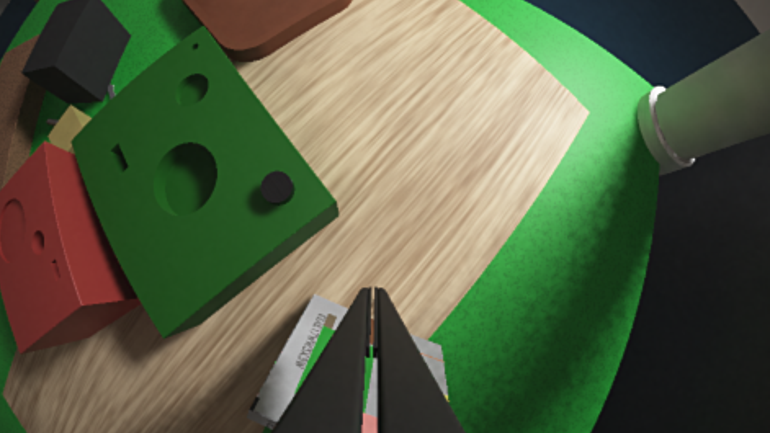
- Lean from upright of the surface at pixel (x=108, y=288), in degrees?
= 0
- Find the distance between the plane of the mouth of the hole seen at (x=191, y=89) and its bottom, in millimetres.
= 7
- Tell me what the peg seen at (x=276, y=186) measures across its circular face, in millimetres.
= 16
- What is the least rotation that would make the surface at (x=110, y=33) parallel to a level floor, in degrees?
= 90
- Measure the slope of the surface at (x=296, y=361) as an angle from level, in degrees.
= 66
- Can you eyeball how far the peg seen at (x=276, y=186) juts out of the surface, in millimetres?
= 7
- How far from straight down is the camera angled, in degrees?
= 10
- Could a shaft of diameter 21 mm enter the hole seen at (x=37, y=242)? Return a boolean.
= false
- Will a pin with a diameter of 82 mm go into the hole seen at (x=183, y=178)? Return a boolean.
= false
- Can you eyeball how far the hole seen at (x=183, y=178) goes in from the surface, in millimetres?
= 14
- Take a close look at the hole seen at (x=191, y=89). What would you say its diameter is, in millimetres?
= 23
